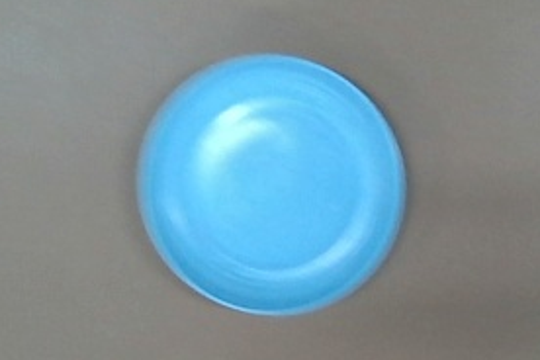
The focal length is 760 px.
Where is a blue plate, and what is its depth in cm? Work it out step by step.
Pixel: (272, 173)
Edges: (137, 184), (404, 184)
Size in pixels = 404 - 137 = 267 px
True size ≈ 20.4 cm
Depth = focal length * true size / size in pixels = 760 * 20.4 / 267 = 58.1 cm
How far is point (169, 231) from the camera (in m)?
0.59
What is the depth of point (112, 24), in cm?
57.9
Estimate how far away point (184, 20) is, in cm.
58.3
